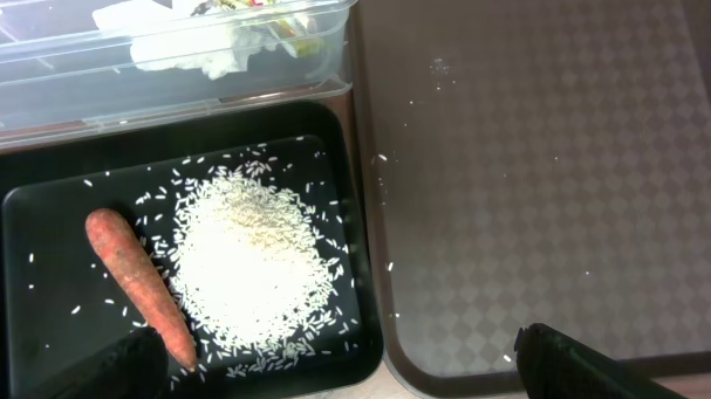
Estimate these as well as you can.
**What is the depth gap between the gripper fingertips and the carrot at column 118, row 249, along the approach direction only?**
Roughly 14.4 cm.

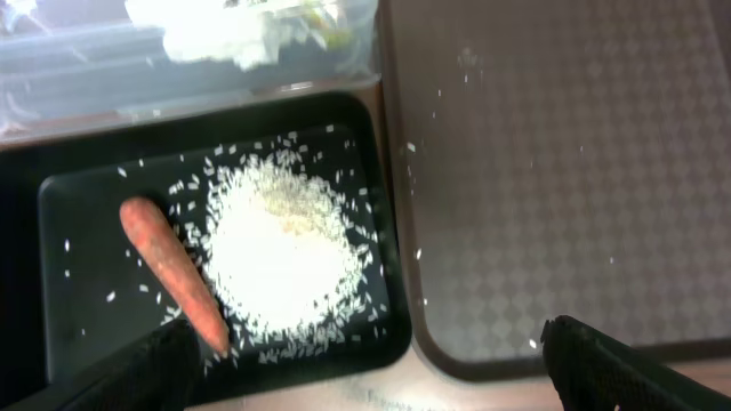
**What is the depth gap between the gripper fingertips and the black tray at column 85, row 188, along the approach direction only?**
Roughly 18.7 cm.

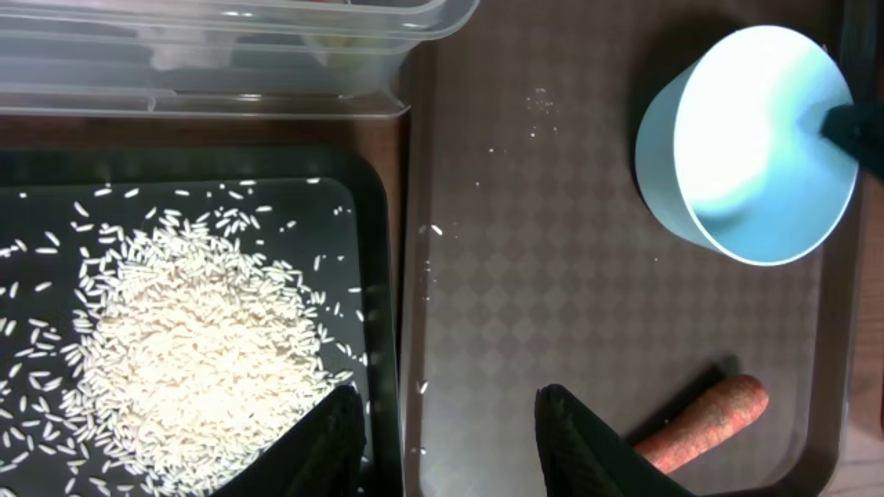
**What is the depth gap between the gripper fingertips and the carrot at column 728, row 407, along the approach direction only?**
Roughly 12.0 cm.

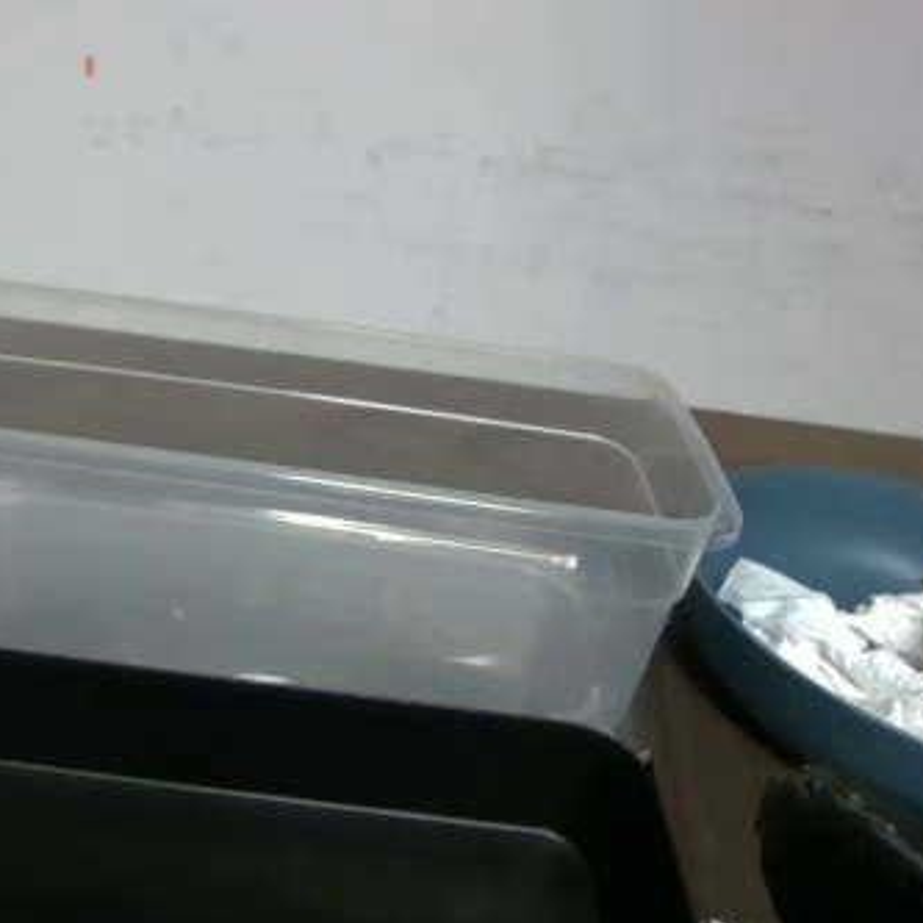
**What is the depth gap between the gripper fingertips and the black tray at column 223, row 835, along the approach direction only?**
Roughly 13.6 cm.

